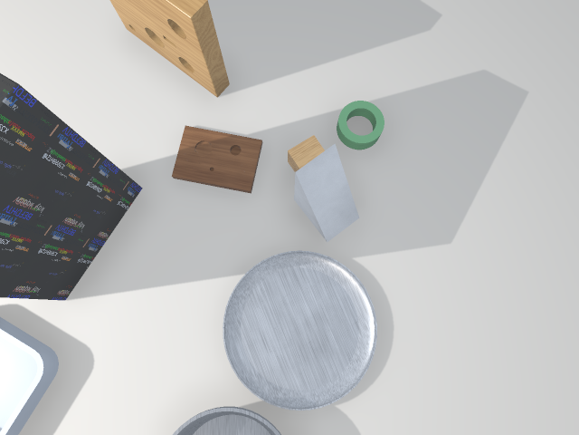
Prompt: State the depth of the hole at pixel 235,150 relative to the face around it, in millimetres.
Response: 6

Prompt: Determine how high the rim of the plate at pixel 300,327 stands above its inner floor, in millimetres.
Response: 8

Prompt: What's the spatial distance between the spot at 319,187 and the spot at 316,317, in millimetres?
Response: 135

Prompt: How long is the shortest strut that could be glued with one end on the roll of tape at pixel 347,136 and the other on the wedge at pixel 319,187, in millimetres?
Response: 42

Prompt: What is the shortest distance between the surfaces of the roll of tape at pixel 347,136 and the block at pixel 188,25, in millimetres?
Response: 132

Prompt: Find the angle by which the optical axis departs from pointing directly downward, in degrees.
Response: 12

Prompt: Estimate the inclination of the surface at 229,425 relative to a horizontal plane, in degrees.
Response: 0

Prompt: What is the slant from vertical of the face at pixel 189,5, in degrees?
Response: 90

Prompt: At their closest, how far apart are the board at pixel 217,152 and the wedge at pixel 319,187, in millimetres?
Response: 47

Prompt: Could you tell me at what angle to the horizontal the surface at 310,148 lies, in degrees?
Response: 0

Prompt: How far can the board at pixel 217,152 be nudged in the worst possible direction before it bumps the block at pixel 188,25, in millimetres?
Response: 43

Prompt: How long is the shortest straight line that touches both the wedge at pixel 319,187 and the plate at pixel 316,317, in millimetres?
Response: 18

